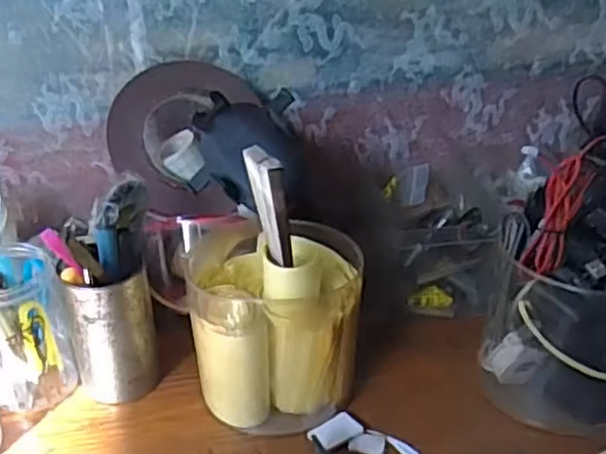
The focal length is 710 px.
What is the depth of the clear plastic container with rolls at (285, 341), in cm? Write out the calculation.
Edges: (292, 221), (292, 432)
Actual size ≈ 16.7 cm
Apparent size = 432 - 221 = 211 px
Depth = focal length × actual size / apparent size = 710 × 16.7 / 211 = 56.2 cm
